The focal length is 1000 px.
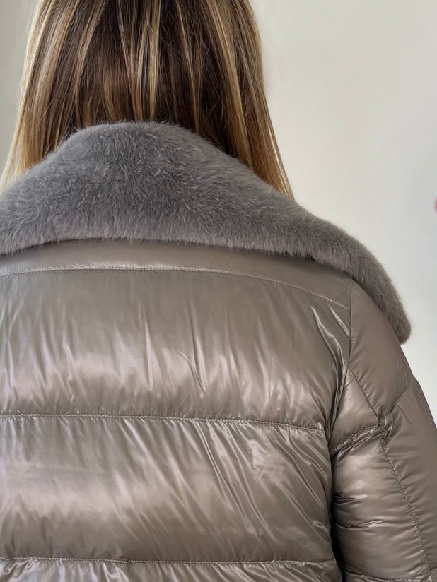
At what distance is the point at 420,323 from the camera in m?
1.47

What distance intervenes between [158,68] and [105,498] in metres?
0.37

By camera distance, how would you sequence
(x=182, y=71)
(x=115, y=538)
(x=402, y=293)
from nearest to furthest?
(x=115, y=538)
(x=182, y=71)
(x=402, y=293)

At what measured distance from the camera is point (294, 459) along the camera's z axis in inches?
30.7

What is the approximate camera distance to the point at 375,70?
1516mm

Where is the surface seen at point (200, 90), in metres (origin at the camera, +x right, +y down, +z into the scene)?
(-0.02, -0.17, 0.90)

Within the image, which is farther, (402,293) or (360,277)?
(402,293)

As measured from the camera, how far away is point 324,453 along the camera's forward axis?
2.60 ft

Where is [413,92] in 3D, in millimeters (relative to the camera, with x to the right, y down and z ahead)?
(274, -276, 1491)

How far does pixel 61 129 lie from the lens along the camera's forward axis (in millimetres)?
921

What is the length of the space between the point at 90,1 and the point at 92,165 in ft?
0.56

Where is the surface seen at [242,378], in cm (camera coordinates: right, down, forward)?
(2, 7, 78)

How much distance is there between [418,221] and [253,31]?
0.60 m

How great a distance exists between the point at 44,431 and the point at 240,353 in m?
0.17

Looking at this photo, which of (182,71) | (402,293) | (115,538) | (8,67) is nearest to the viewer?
(115,538)

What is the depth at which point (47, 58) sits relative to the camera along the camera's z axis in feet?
3.01

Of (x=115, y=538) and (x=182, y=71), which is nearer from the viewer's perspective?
(x=115, y=538)

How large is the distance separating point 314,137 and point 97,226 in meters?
0.83

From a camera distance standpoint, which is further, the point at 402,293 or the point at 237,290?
the point at 402,293

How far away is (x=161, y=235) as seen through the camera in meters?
0.79

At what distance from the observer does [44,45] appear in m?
0.92

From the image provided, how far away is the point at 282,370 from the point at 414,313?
736mm

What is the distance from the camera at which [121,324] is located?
2.56ft
